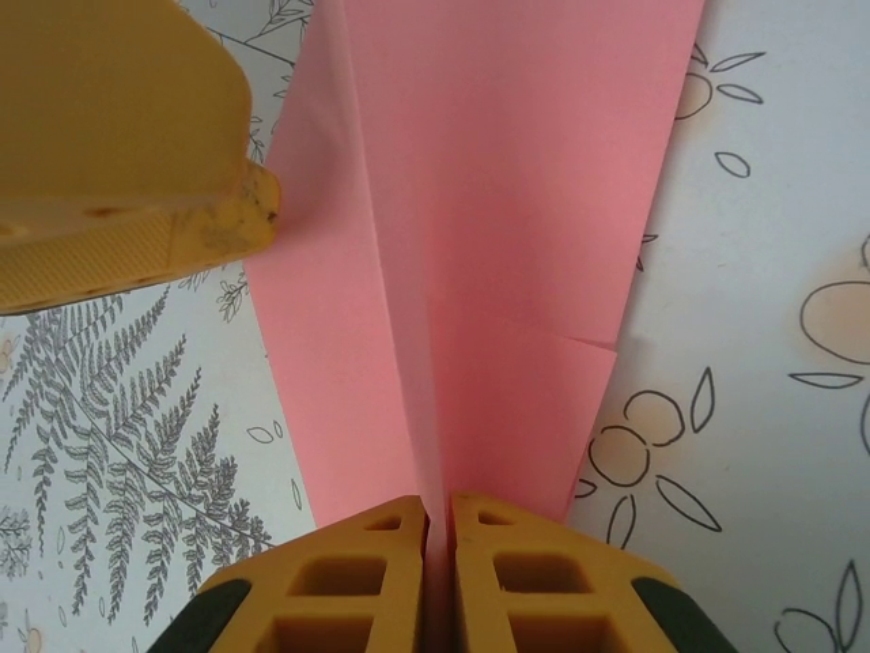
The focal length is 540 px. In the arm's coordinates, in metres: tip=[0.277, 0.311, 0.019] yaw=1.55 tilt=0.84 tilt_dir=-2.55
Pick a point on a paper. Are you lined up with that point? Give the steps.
Paper: pixel (503, 233)
Spot straight below the gripper: (455, 516)
Offset right in the picture ≈ 0.013 m
Offset up in the picture ≈ 0.051 m
Picture right, in the arm's axes = (cos(yaw), sin(yaw)) = (cos(1.55), sin(1.55)) = (0.021, 1.000)
Picture up, in the arm's axes = (-sin(yaw), cos(yaw)) = (-1.000, 0.021)
Move = offset right · picture right + offset up · picture up = 0.013 · (0.021, 1.000) + 0.051 · (-1.000, 0.021) = (-0.051, 0.014) m
Target = tip + move = (0.277, 0.311) + (-0.051, 0.014) = (0.226, 0.325) m
Distance to move = √((-0.051)² + 0.014²) = 0.053 m
Lined up (within 0.02 m)? 0.053 ≥ 0.02, so no
